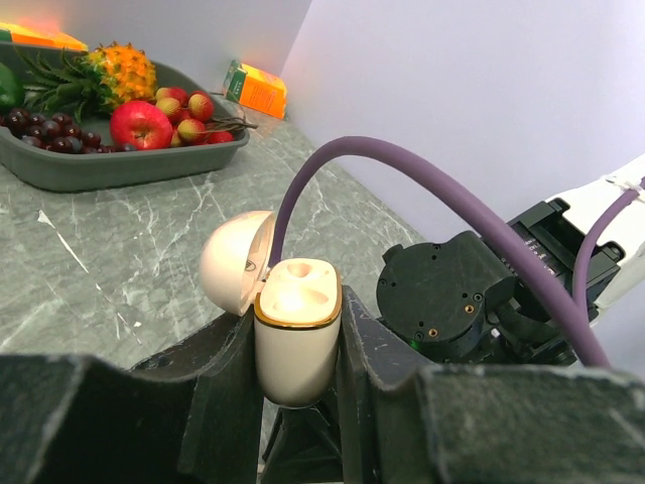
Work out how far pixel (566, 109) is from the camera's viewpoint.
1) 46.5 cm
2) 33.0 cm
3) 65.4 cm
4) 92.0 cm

3)

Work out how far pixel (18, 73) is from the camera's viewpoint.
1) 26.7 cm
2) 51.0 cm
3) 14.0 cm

2)

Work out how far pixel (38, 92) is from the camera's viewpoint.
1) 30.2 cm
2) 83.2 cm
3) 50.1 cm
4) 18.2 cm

3)

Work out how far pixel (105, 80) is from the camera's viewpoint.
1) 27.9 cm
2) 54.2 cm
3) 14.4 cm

2)

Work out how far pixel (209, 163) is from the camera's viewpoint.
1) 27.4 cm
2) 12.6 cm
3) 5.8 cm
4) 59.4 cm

4)

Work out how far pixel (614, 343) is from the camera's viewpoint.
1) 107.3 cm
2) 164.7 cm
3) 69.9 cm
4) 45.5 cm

3)

